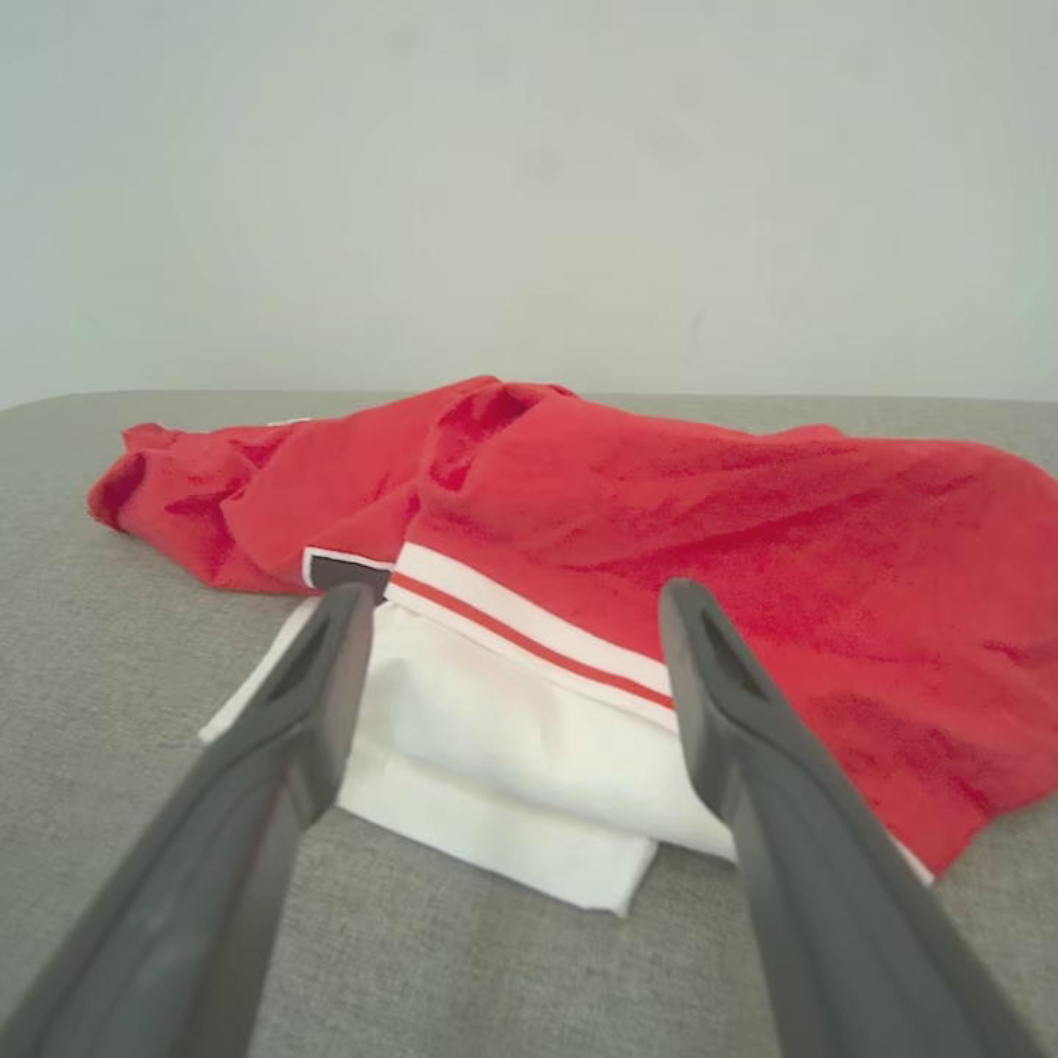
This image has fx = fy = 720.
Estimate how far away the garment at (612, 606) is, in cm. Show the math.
Physical size ≈ 12.6 cm
Endpoints: (572, 901), (638, 416)
Size in the image = √((638 − 572)² + (901 − 416)²) = 489 px
Distance from the camera = focal length × physical size ÷ size in the image = 720 × 12.6 ÷ 489 = 18.6 cm
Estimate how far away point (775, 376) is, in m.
0.543
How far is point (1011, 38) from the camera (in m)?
0.395
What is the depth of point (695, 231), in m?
0.505
